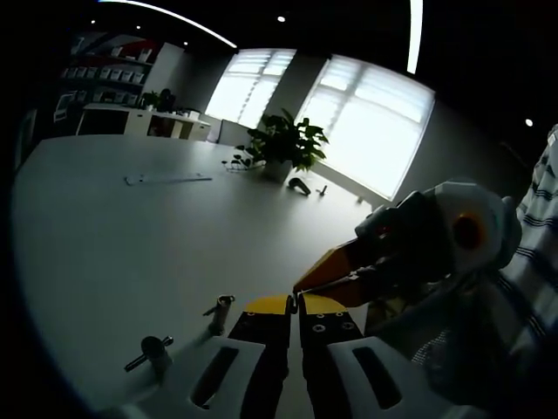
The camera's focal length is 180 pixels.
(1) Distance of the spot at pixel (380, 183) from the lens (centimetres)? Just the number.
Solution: 221.9
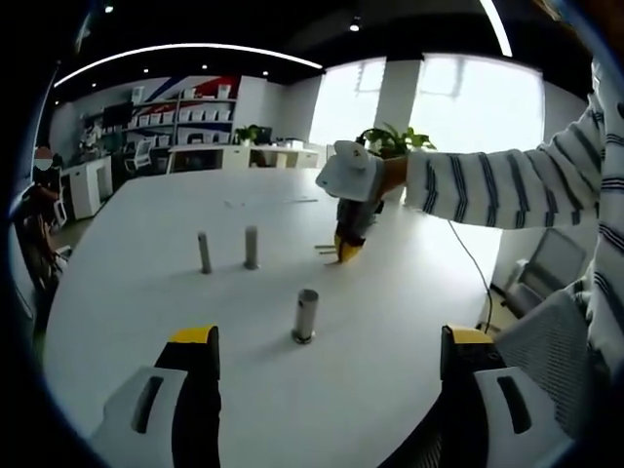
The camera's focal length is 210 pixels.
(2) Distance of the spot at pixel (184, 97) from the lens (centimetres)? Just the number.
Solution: 305.3
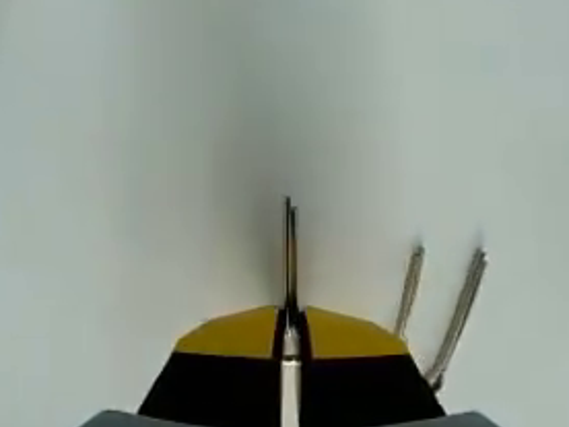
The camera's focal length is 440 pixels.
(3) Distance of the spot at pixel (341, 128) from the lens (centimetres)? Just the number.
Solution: 12.7
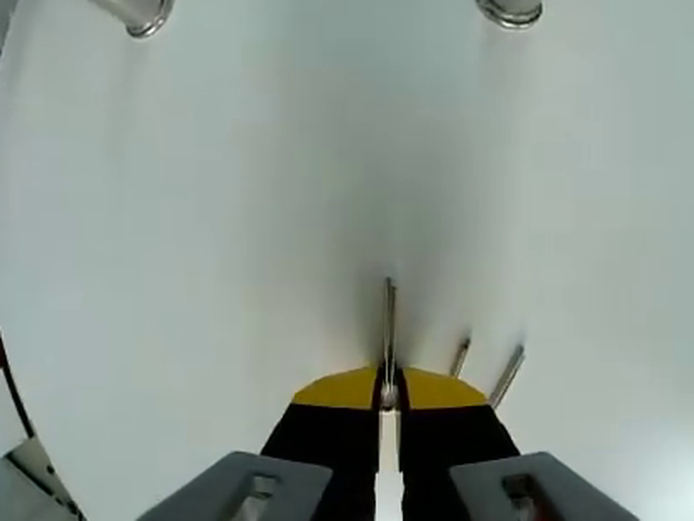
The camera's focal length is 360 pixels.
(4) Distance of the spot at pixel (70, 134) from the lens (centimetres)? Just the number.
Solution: 12.6
